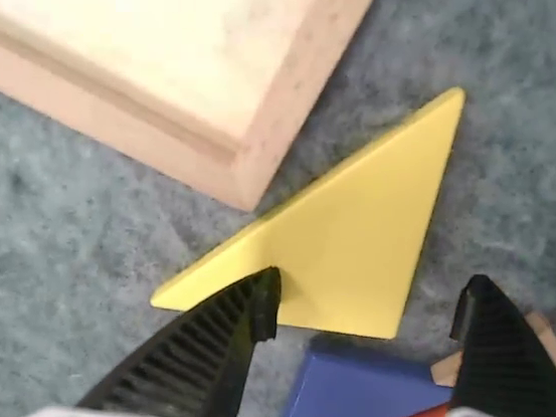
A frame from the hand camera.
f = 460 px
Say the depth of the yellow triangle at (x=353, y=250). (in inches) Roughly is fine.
5 in.

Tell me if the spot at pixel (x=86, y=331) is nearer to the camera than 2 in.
No.

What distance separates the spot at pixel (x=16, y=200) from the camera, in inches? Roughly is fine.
5 in.

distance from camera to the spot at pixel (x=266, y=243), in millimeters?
118 mm.

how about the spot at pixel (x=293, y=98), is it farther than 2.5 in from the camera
Yes.

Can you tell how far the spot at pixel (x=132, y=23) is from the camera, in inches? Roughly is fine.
4 in.

